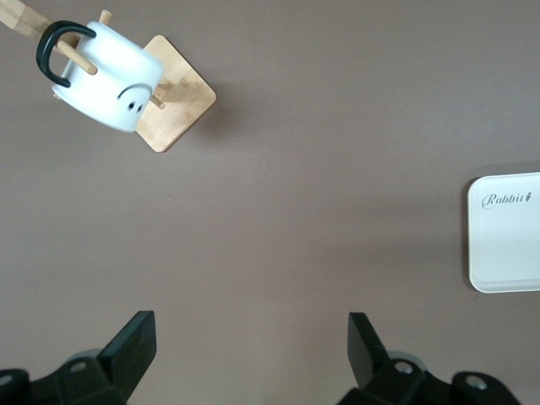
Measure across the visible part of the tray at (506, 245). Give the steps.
Actual size ≈ 22.1 cm
Edge pixels: (503, 175), (503, 292)
Size in pixels = 292 - 175 = 117 px
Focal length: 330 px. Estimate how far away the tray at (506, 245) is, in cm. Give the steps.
Distance from the camera = focal length × actual size / size in pixels = 330 × 22.1 / 117 = 62.3 cm
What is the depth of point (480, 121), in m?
0.590
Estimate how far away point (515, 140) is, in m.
0.589
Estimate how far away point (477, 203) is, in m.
0.602
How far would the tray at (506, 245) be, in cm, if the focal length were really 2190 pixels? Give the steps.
Distance from the camera = focal length × actual size / size in pixels = 2190 × 22.1 / 117 = 413.7 cm
